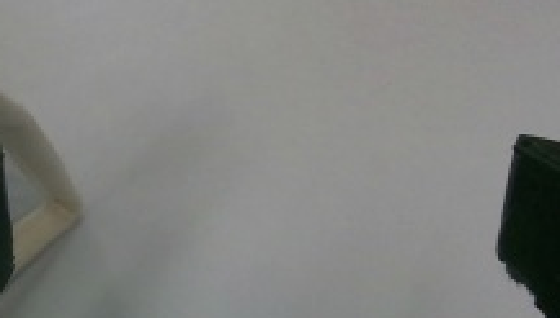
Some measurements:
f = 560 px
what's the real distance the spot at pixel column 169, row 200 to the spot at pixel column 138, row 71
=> roughly 2.1 inches
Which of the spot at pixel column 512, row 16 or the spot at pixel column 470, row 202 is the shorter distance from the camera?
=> the spot at pixel column 470, row 202
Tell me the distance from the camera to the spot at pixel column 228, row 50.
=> roughly 8.8 inches
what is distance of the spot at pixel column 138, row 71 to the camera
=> roughly 8.0 inches
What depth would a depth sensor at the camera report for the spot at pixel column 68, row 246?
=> roughly 6.5 inches
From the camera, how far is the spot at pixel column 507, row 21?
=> roughly 11.5 inches
